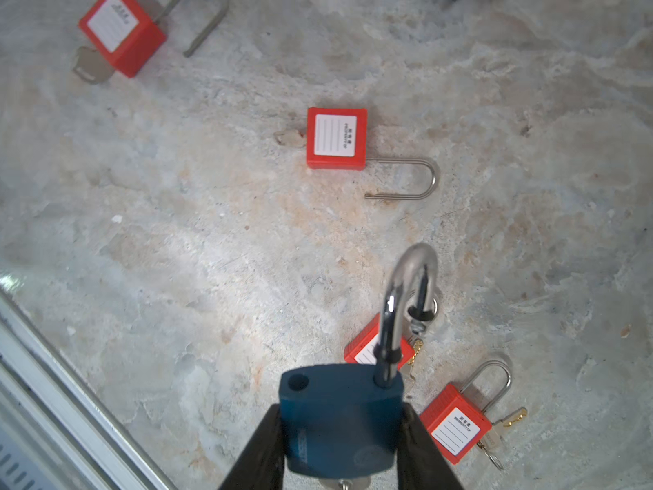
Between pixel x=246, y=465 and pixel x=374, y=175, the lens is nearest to pixel x=246, y=465.
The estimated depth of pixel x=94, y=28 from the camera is 22 cm.
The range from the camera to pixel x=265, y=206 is 24 cm.
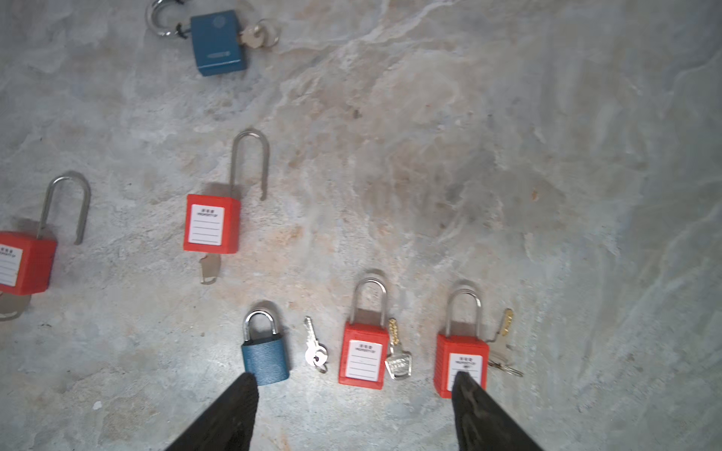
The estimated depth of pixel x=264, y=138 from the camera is 23 cm.
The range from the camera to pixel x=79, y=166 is 23 cm.
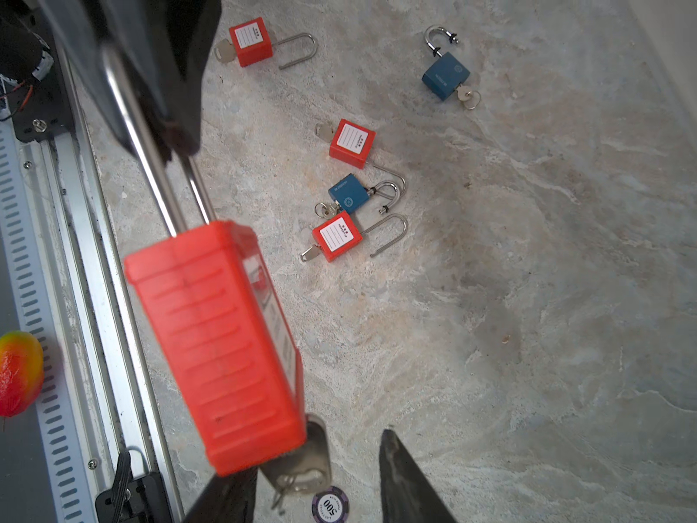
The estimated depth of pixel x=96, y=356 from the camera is 31 cm.
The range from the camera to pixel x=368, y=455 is 32 cm.
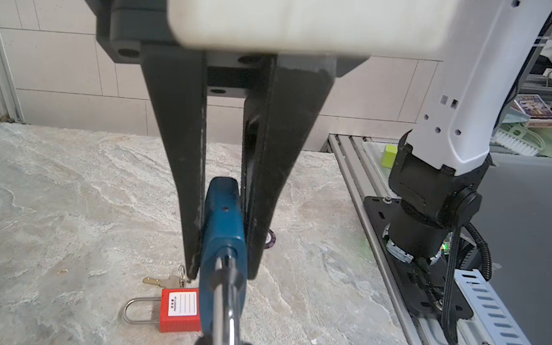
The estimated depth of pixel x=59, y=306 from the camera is 33 cm.
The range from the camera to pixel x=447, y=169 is 40 cm.
